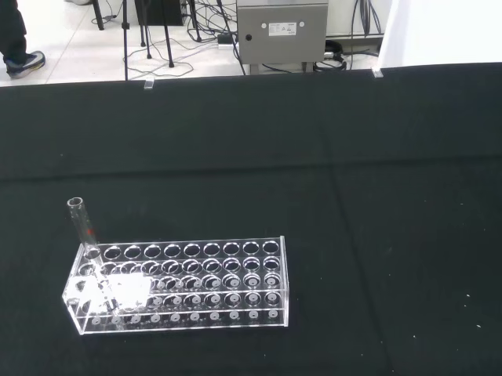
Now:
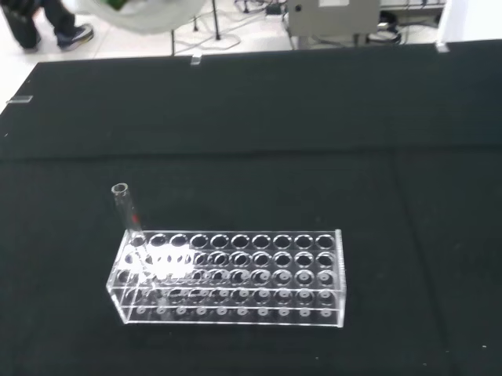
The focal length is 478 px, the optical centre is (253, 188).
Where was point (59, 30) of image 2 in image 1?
[8, 58]
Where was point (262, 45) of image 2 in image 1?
[214, 71]
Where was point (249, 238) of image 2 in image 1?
[200, 247]
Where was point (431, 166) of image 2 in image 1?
[367, 179]
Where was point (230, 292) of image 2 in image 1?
[183, 299]
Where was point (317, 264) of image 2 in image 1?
[263, 268]
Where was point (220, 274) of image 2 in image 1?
[173, 282]
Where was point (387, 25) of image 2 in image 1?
[332, 54]
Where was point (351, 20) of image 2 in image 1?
[298, 49]
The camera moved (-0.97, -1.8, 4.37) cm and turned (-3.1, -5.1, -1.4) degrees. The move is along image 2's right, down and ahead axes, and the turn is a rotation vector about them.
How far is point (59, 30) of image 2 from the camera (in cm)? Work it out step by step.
Same point in image 1: (8, 58)
Lens distortion: small
Corrected for the turn = (8, 58) rotated by (3.1, 5.1, 1.4) degrees = (59, 30)
Shift in x = 59 - 59 = 0 px, too small to triangulate
Estimated depth: about 254.3 cm
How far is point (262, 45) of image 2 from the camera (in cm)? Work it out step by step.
Same point in image 1: (214, 71)
Lens distortion: small
Corrected for the turn = (214, 71) rotated by (3.1, 5.1, 1.4) degrees = (260, 43)
Shift in x = 260 - 262 = -2 px, too small to triangulate
Estimated depth: about 248.1 cm
